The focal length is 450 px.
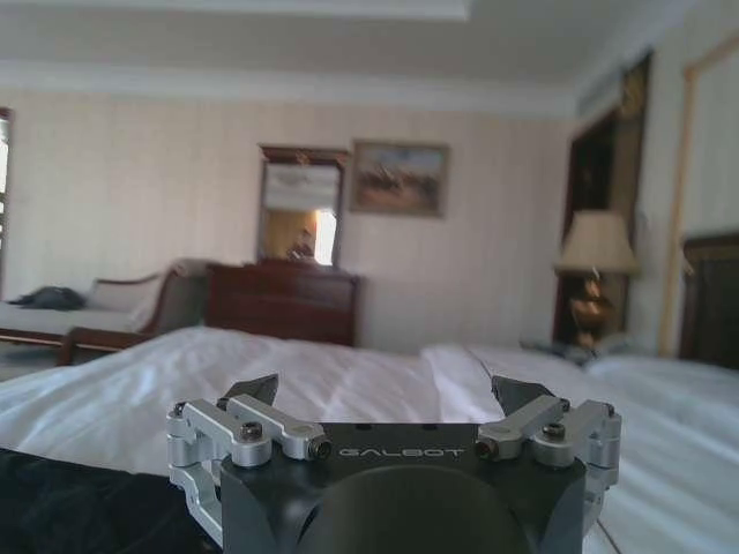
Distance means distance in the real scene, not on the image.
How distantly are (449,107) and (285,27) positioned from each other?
1427 mm

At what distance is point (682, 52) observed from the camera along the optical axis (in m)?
2.151

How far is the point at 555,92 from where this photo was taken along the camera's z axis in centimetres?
359.9

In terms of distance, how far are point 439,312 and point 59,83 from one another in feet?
12.597

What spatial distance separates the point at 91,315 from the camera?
3338mm

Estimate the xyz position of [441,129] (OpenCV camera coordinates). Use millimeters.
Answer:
(624, -1229, 3681)

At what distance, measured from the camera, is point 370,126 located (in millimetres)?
3727

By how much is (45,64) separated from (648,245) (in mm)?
4810

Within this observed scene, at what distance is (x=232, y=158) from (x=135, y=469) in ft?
11.415

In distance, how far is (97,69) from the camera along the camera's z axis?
389.1 centimetres

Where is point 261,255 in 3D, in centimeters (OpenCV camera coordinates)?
(-86.2, -20.7, 377.5)

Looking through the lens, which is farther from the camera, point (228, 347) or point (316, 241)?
point (316, 241)

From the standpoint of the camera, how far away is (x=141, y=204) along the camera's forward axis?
3883 mm

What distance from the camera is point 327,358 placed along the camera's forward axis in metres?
1.556

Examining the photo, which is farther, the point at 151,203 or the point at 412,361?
the point at 151,203

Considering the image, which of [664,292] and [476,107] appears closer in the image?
[664,292]

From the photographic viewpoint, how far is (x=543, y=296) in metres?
3.642

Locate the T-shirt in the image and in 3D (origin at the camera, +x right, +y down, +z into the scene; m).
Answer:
(69, 508), at (-0.350, 0.271, 0.532)
